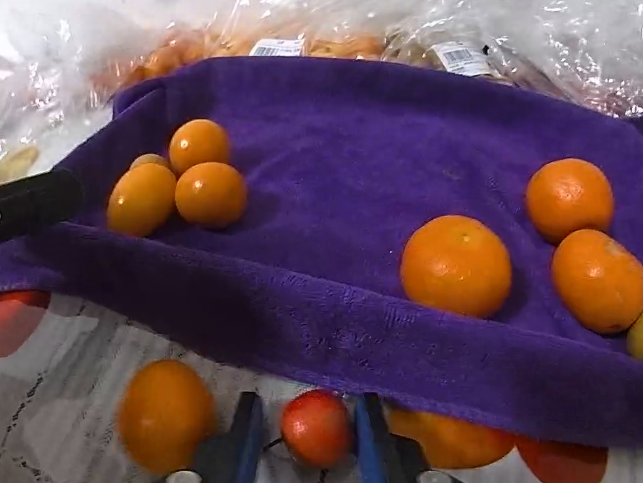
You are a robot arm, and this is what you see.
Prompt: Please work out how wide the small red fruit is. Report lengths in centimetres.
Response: 2

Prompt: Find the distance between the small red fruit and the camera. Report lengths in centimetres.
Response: 11

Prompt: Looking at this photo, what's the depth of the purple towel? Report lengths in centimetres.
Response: 21

